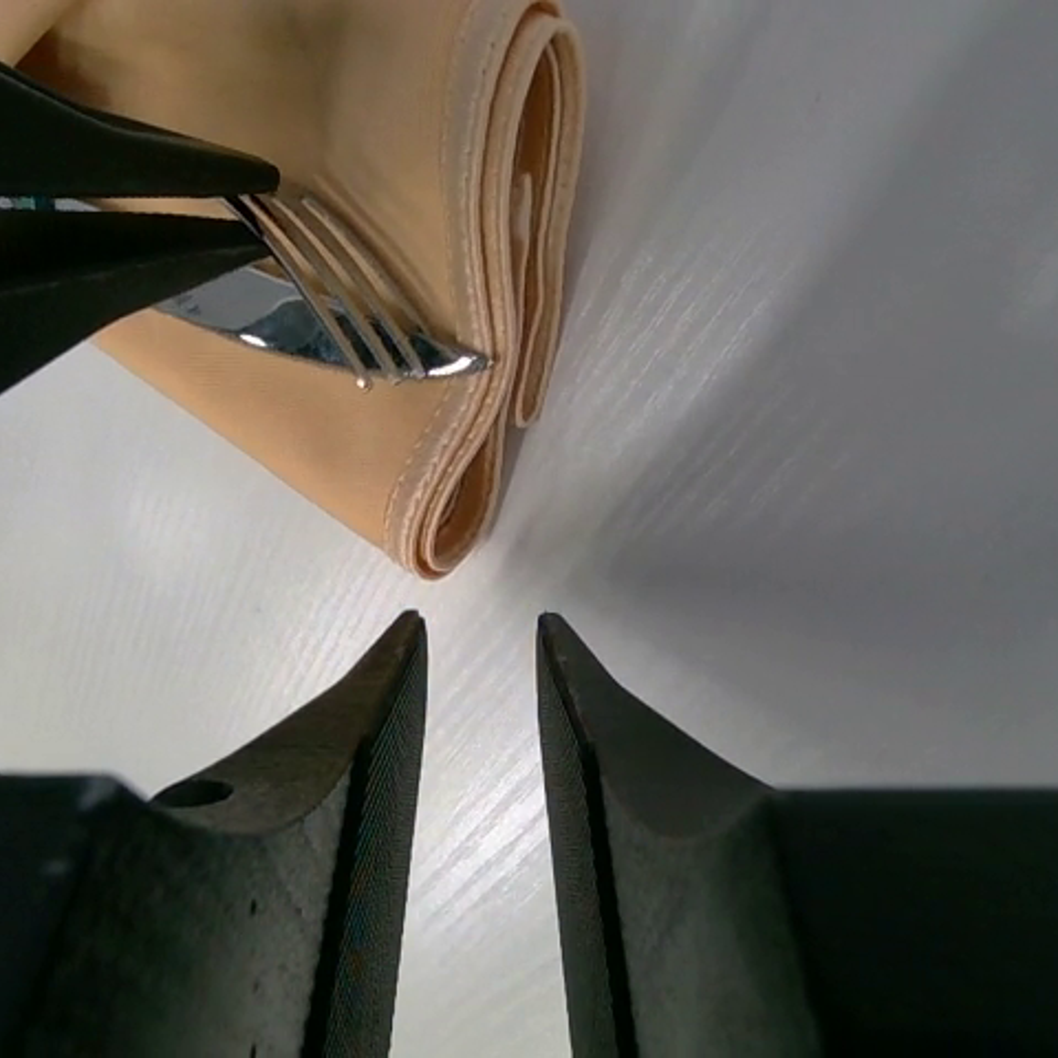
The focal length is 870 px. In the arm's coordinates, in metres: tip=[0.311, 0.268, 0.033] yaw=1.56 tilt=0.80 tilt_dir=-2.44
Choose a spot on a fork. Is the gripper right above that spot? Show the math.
Fork: at (353, 320)
Where the gripper would land: (528, 601)
Offset right in the image ~ -0.018 m
Offset up in the image ~ 0.052 m
Image right, in the arm's axes = (cos(yaw), sin(yaw)) = (cos(1.56), sin(1.56)) = (0.011, 1.000)
Image up, in the arm's axes = (-sin(yaw), cos(yaw)) = (-1.000, 0.011)
Move = offset right * image right + offset up * image up = -0.018 * (0.011, 1.000) + 0.052 * (-1.000, 0.011) = (-0.052, -0.017) m
Goal = tip + move = (0.311, 0.268) + (-0.052, -0.017) = (0.259, 0.251) m
Distance to move = sqrt((-0.052)**2 + (-0.017)**2) = 0.055 m
Lined up (within 0.02 m)? 0.055 >= 0.02, so no
